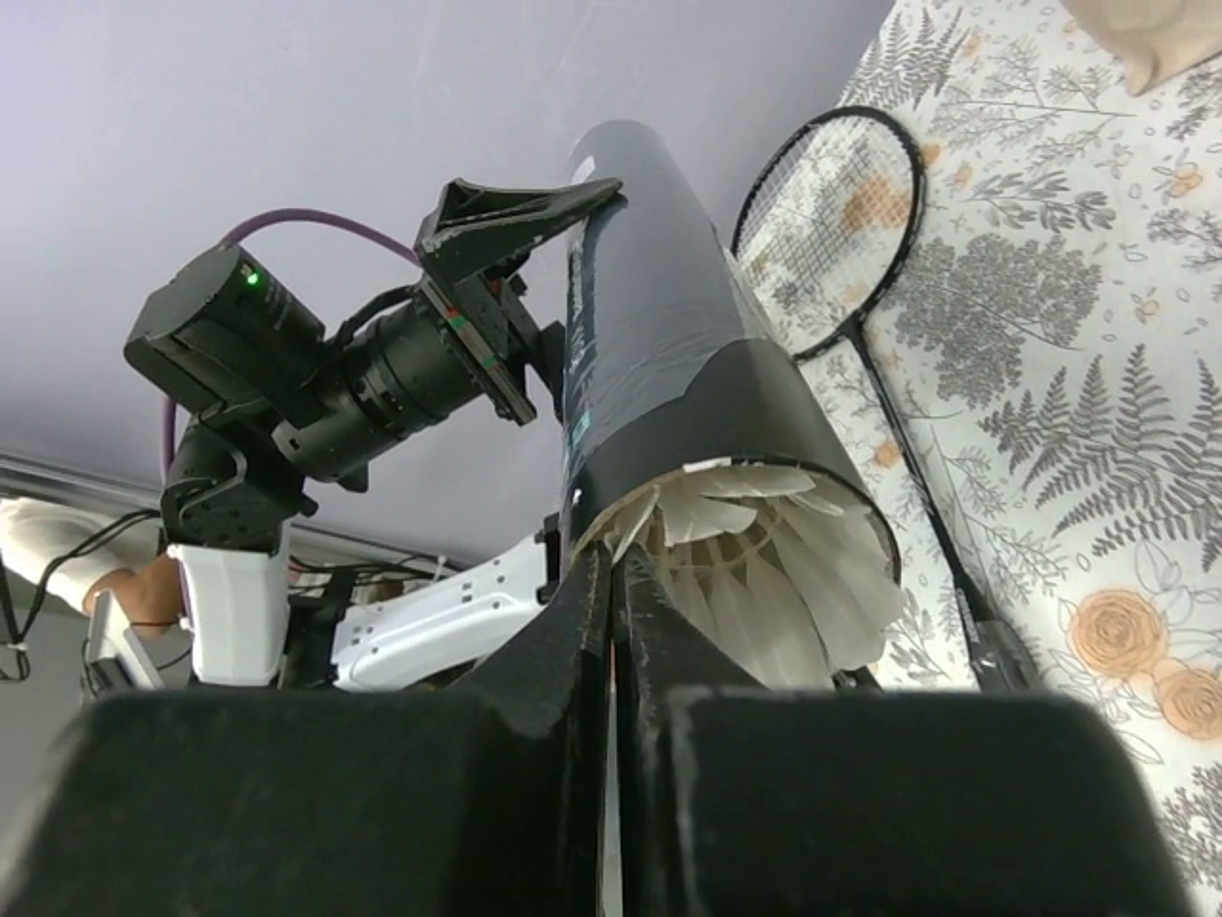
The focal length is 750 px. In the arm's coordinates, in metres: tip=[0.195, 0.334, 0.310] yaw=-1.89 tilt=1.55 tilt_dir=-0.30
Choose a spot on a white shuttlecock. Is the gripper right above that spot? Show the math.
White shuttlecock: pixel (770, 554)
Going straight down, the gripper lands at: (710, 596)
Error right in the picture ≈ 0.013 m
Error up in the picture ≈ 0.006 m
Picture right, in the arm's axes = (cos(yaw), sin(yaw)) = (cos(-1.89), sin(-1.89)) = (-0.314, -0.949)
Picture up, in the arm's axes = (-sin(yaw), cos(yaw)) = (0.949, -0.314)
Move = error right × picture right + error up × picture up = 0.013 × (-0.314, -0.949) + 0.006 × (0.949, -0.314) = (0.002, -0.014) m
New position = tip + move = (0.195, 0.334) + (0.002, -0.014) = (0.197, 0.320) m
Distance to move = √(0.002² + (-0.014)²) = 0.014 m
Lined up (within 0.02 m)? 0.014 < 0.02, so yes
